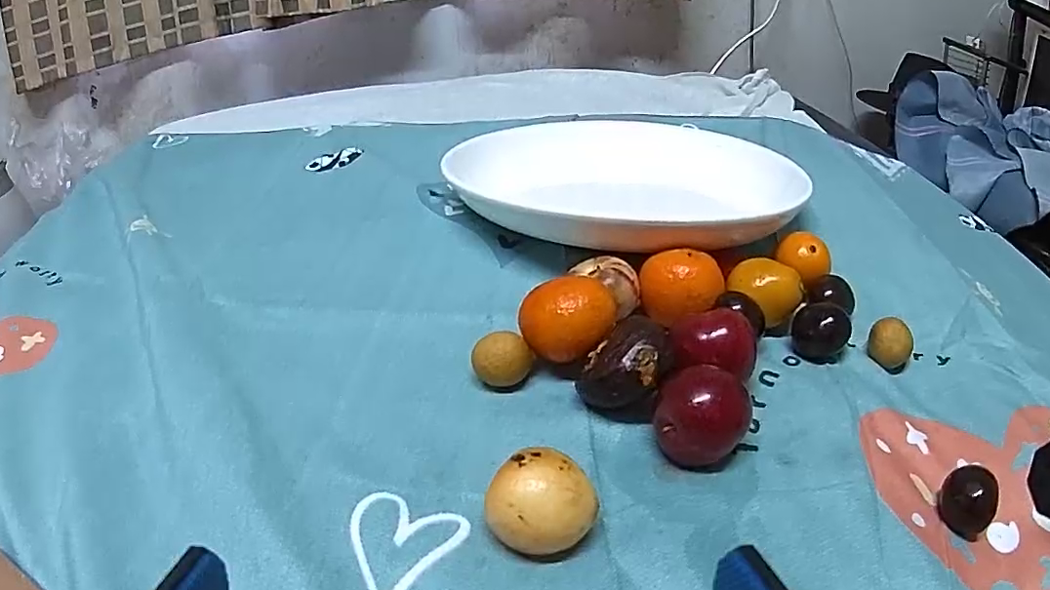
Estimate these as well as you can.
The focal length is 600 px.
The breadth of the yellow fruit is about 3.6 centimeters.
The camera is separated from the single dark plum by 17.2 centimeters.
The z-distance from the camera to the white oval dish is 43.2 centimeters.
In camera coordinates, the yellow fruit has a depth of 18.5 centimeters.
